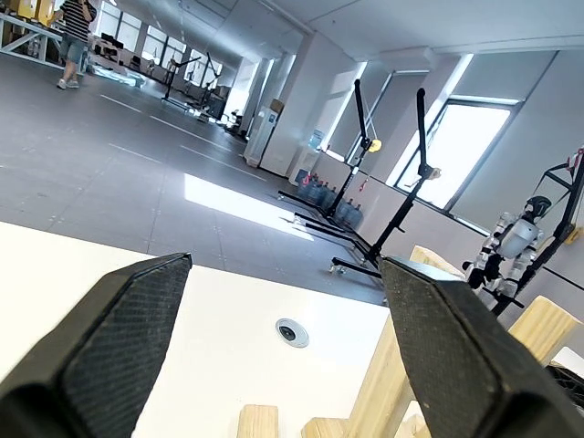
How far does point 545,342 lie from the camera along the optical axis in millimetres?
252

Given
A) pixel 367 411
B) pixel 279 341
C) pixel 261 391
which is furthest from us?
pixel 279 341

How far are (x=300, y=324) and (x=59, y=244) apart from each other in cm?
37.1

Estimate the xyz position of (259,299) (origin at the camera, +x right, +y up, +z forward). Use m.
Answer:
(-0.056, -0.105, 0.478)

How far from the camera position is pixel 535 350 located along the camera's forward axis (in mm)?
254

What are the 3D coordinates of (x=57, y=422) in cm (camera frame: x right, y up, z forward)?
(-3.9, -3.1, 4.6)

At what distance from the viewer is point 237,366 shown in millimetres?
337

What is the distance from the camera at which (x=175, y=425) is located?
251 millimetres

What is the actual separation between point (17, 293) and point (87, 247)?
0.114 meters

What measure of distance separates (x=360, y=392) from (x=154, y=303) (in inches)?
8.49

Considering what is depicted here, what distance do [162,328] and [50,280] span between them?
35.1 cm

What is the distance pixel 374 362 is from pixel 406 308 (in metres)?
0.168

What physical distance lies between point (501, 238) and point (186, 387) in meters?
2.181

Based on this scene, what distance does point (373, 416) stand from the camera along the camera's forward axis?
8.54 inches

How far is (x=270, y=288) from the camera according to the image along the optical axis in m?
0.523

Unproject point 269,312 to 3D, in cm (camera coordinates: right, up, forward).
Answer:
(-3.7, -12.2, 46.0)

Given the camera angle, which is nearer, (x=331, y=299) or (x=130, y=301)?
(x=130, y=301)

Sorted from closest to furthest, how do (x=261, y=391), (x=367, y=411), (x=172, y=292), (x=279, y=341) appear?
1. (x=172, y=292)
2. (x=367, y=411)
3. (x=261, y=391)
4. (x=279, y=341)

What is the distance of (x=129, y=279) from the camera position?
0.066 metres

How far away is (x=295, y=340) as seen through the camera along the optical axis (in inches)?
16.80

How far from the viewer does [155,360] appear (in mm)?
75

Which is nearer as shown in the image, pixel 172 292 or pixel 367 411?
pixel 172 292

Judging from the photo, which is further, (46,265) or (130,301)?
(46,265)
